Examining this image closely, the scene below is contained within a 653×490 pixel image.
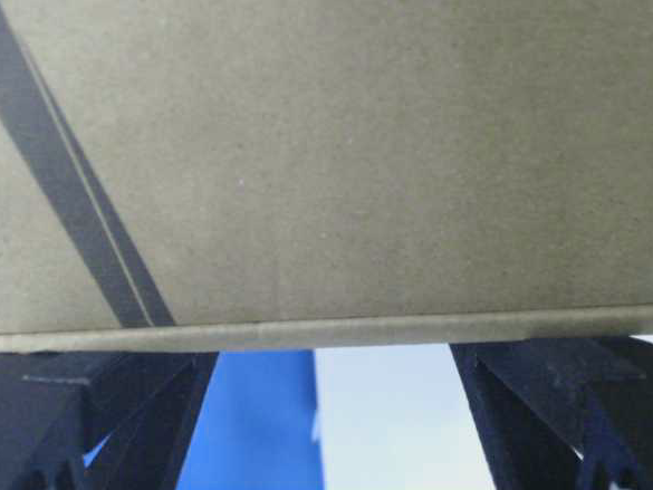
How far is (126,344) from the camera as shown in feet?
0.348

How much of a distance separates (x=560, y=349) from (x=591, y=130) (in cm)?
3.1

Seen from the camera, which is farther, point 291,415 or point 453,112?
point 291,415

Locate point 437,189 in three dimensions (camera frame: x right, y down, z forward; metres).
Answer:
(0.015, -0.007, 0.096)

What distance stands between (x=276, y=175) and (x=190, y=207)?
13 mm

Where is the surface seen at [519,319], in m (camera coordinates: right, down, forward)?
(0.028, 0.011, 0.104)

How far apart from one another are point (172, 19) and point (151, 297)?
0.040 meters

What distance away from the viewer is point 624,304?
0.104m

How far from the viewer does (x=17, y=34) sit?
87 millimetres

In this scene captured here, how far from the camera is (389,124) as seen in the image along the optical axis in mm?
91

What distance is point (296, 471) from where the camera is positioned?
362 millimetres

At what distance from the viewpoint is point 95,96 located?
90 millimetres

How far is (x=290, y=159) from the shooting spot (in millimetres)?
94

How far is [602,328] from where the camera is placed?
0.104 metres

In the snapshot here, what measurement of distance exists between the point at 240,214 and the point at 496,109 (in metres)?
0.036

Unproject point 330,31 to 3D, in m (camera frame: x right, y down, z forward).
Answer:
(0.001, -0.025, 0.086)

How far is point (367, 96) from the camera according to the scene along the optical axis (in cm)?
9.0

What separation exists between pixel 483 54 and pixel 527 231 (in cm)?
2.5

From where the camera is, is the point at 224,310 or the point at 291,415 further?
the point at 291,415

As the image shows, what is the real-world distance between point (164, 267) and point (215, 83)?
2.8 centimetres
